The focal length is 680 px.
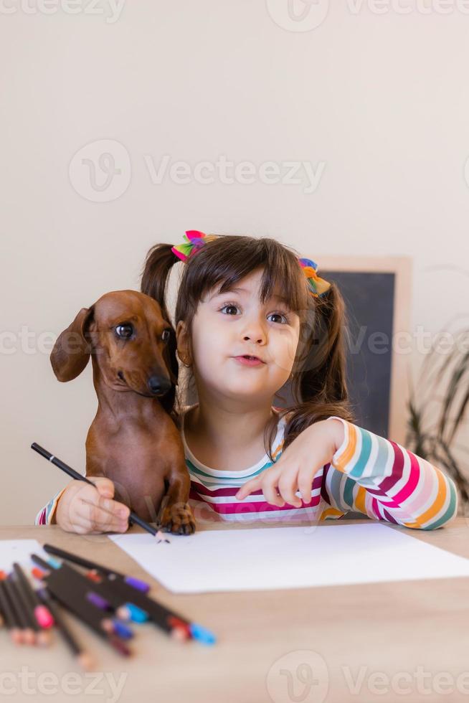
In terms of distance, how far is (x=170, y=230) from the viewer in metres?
1.94

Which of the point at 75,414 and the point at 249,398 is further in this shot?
the point at 75,414

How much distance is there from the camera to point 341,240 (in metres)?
2.01

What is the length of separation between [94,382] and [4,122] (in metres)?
1.36

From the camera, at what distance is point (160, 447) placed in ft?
2.48

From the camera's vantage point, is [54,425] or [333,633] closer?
[333,633]

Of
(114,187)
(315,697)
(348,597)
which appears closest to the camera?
(315,697)

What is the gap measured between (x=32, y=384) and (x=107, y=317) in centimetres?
129

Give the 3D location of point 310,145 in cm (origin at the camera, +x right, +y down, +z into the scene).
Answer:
(22, -60, 198)

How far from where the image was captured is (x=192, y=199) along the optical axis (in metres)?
1.95

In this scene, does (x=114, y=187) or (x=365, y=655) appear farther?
(x=114, y=187)

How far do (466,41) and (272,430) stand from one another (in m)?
1.60

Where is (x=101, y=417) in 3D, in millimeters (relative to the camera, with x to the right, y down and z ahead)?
(-150, 75, 766)

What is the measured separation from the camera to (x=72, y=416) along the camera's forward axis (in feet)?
6.47

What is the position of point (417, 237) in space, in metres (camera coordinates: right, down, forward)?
(0.55, -0.34, 2.04)

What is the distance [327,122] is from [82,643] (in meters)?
1.83

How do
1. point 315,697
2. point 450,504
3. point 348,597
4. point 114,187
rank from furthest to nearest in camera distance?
point 114,187 → point 450,504 → point 348,597 → point 315,697

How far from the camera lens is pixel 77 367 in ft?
2.48

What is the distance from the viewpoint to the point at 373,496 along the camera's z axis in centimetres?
83

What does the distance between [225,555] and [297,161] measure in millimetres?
1571

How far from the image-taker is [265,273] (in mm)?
913

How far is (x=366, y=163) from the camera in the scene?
6.61ft

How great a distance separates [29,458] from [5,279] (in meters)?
0.51
